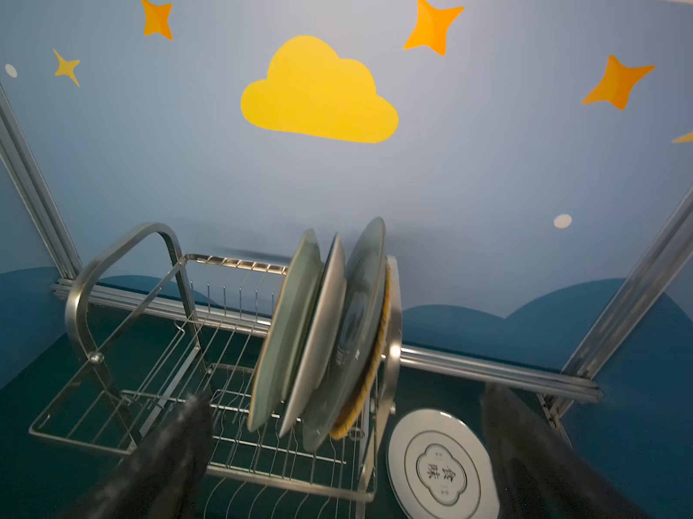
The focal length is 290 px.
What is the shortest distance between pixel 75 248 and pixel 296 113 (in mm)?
641

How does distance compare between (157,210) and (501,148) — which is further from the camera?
(157,210)

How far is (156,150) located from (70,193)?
0.836 ft

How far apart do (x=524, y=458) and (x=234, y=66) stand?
52.1cm

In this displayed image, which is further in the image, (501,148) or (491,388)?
(501,148)

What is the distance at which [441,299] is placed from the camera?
0.623 meters

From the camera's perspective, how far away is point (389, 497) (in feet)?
1.723

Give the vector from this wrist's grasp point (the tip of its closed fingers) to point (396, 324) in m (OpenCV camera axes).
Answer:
(0.048, 0.009, 0.177)

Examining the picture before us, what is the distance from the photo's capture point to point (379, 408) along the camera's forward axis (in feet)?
0.974

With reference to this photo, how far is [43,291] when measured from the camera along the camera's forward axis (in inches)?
25.56

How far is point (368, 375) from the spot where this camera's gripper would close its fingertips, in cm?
15.6

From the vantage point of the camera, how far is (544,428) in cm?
8.0

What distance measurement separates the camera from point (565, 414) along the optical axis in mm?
689

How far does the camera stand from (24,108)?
505 millimetres

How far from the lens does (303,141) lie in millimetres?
478

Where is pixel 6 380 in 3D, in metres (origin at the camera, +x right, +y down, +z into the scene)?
(-0.722, 0.240, 0.609)

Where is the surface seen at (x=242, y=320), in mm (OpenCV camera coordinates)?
(-246, 132, 689)

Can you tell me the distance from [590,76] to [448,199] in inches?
9.05

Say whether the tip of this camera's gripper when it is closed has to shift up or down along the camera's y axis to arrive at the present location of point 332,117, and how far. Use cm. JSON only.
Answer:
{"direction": "up", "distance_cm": 25.6}

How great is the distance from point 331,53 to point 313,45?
0.026 m

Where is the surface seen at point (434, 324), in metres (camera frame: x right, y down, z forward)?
(0.194, 0.132, 0.663)

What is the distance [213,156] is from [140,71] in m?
0.157

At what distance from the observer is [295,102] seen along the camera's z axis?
1.461ft

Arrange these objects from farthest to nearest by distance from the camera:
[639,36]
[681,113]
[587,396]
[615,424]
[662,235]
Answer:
[587,396] > [615,424] > [662,235] > [681,113] > [639,36]

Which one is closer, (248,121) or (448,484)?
(248,121)

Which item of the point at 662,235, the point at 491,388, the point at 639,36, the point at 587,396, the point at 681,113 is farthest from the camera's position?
the point at 587,396

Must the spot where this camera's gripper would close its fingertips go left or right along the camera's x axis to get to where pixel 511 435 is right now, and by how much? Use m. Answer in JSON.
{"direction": "right", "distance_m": 0.048}
